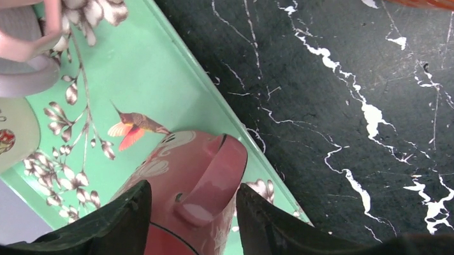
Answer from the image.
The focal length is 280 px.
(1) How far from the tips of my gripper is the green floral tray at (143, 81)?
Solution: around 12.5 centimeters
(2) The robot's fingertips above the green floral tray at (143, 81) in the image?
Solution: no
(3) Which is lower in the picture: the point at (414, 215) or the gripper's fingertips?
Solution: the point at (414, 215)
